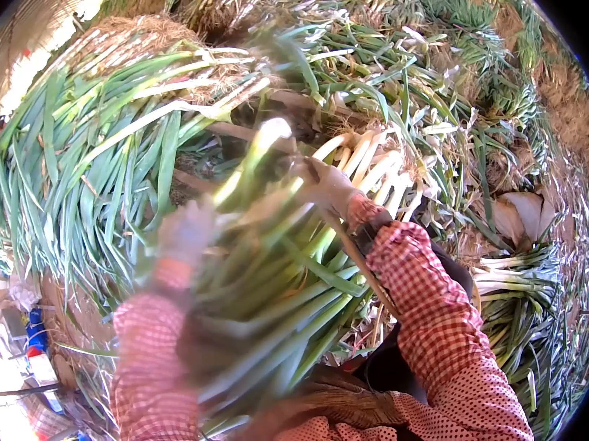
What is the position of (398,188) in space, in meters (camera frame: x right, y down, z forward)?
(0.259, -0.081, 0.516)

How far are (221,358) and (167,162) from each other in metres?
0.462

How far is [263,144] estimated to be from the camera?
0.488 metres

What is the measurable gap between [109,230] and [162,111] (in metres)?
0.331

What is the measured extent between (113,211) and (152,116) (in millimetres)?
259

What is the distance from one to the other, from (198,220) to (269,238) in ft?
0.521

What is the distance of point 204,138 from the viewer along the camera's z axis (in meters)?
0.832

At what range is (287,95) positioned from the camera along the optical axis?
0.629m

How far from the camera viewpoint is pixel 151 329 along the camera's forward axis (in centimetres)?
22.8

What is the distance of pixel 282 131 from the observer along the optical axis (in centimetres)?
52.6

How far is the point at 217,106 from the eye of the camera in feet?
1.829

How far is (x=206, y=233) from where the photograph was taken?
0.347 m

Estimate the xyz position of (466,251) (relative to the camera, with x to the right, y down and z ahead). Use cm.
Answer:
(65.7, 10.6, 67.2)

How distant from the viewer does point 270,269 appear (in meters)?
0.418

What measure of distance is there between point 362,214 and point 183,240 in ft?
0.899

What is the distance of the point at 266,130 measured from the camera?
498 millimetres

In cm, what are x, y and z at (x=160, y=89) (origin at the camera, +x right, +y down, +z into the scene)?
(-33.0, -34.1, 43.0)
